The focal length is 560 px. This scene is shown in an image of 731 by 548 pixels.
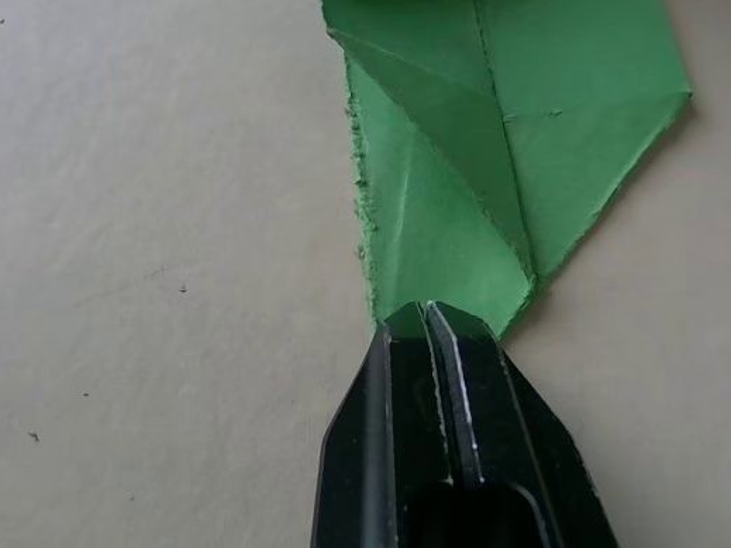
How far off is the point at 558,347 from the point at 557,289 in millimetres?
12

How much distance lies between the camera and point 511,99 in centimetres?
12.1

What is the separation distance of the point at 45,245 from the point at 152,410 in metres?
0.04

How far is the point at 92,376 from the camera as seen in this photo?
99 millimetres

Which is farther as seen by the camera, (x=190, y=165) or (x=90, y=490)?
(x=190, y=165)

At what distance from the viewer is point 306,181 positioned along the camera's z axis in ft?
0.37

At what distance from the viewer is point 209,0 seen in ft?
0.43

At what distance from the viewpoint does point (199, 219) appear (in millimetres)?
110

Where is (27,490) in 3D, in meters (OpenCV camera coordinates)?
(-0.056, 0.036, 0.092)

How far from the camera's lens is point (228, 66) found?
124 millimetres

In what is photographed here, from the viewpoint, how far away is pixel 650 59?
12.3cm

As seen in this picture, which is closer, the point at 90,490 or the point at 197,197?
the point at 90,490

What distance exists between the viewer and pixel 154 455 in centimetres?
9.4

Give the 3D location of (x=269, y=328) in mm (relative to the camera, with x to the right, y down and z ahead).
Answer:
(-17, 10, 102)

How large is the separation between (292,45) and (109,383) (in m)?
0.08

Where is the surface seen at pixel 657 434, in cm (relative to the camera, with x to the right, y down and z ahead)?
(5.1, 2.8, 9.5)

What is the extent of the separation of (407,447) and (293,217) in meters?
0.06

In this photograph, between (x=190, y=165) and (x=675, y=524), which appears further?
(x=190, y=165)

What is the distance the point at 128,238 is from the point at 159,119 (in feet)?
0.09

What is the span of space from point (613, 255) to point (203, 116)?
0.09m

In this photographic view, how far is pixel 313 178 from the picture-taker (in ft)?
0.37
